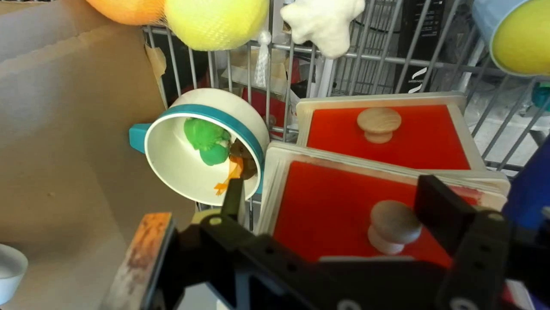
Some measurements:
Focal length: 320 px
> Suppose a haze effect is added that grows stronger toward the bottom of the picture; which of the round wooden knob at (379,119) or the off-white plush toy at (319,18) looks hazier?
the round wooden knob
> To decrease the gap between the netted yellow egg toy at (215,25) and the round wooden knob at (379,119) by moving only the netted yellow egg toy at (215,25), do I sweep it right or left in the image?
right
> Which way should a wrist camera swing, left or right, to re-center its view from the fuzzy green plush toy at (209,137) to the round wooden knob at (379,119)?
right
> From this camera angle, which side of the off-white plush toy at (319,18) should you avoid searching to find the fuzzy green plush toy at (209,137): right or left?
right
